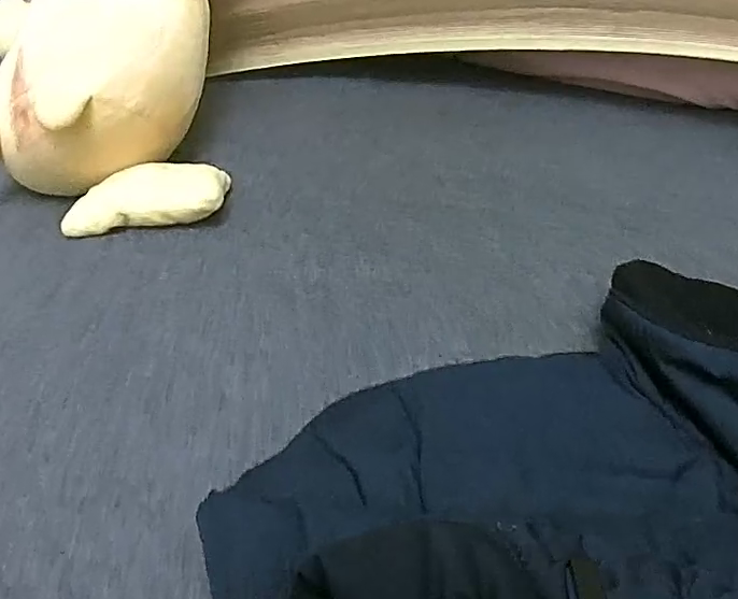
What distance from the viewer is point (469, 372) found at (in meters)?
0.288

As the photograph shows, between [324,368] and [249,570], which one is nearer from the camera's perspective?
[249,570]

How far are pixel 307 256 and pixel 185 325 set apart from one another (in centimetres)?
8.2

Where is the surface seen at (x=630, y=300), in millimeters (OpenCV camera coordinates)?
(122, -1, 292)

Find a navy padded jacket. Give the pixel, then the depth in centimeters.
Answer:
(715, 448), 24.8 centimeters

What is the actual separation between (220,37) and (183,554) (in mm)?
462

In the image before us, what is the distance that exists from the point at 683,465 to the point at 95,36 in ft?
1.363

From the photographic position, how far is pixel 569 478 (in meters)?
0.247

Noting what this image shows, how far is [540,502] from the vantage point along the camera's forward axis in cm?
23.9

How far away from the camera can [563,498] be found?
0.240 meters

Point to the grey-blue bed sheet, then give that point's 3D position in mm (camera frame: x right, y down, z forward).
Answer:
(16, 448), at (-175, 63, 282)

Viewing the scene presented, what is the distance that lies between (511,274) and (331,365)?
0.389ft

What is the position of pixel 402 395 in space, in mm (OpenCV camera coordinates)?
(14, 41, 279)

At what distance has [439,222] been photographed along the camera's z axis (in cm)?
40.4

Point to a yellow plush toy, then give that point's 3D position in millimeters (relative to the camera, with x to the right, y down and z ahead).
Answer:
(113,29), at (-171, -177, 380)

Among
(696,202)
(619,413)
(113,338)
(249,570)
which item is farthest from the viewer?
(696,202)

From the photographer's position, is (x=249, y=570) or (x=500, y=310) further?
(x=500, y=310)

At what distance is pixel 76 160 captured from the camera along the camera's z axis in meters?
0.403

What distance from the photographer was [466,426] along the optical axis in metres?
0.265

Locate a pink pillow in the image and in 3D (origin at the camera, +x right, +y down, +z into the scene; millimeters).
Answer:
[672,77], at (276, -222, 556)

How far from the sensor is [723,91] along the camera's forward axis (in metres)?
0.556
